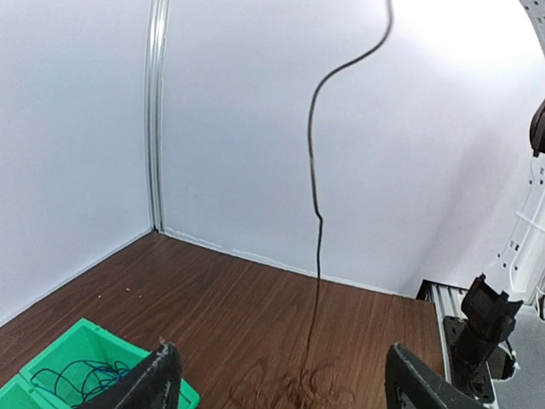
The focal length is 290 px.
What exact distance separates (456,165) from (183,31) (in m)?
0.670

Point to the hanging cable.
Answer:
[317, 212]

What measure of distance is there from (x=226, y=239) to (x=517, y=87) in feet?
2.420

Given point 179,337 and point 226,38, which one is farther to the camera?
point 226,38

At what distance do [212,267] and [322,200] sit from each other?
0.271m

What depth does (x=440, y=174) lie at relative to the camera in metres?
0.494

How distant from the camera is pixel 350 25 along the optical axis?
45.5 cm

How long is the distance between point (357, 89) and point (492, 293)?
0.419m

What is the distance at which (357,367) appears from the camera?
0.369 meters

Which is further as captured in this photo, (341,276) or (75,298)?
(341,276)

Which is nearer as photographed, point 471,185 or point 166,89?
point 471,185

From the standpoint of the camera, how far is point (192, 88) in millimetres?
606

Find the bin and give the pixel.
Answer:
(81, 341)

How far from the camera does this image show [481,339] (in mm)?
320

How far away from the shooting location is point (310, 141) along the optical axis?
22.13 inches

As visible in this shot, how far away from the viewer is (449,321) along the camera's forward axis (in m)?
0.447

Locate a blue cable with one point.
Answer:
(85, 375)

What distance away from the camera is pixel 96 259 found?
1.867 ft

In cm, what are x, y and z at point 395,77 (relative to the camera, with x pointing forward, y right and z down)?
(46.5, 21.5, -25.0)

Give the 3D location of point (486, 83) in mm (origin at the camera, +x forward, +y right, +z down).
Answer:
(403, 387, -240)
